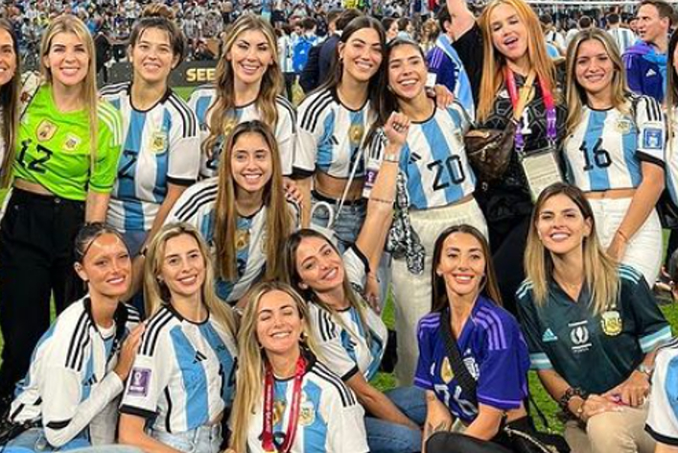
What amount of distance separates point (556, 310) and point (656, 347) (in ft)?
1.26

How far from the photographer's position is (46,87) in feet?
14.4

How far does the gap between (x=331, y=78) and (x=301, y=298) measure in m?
1.28

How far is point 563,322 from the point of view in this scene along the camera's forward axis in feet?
12.6

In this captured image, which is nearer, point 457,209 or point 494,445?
point 494,445

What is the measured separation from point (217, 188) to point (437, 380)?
1181 mm

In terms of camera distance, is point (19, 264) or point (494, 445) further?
point (19, 264)

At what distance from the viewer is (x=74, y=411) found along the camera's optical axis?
3.55 metres

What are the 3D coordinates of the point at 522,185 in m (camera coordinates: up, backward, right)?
(0.17, -4.46, 0.79)

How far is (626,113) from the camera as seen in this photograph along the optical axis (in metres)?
4.37

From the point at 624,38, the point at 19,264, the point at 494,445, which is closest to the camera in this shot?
the point at 494,445

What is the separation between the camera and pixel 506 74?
452 cm

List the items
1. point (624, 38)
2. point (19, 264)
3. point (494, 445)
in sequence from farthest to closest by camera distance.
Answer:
point (624, 38) > point (19, 264) > point (494, 445)

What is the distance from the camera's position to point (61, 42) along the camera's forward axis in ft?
13.9

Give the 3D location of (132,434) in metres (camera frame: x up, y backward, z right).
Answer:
(-0.73, -3.57, -0.72)

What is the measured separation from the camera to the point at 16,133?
4.31m

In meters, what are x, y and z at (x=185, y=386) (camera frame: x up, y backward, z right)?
(-0.57, -3.65, -0.55)

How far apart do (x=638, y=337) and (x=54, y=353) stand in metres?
2.13

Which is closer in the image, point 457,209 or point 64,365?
point 64,365

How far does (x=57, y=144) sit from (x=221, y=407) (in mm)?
1365

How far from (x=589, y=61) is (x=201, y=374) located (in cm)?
208

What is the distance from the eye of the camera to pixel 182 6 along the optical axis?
98.1 ft

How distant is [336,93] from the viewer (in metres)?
4.57
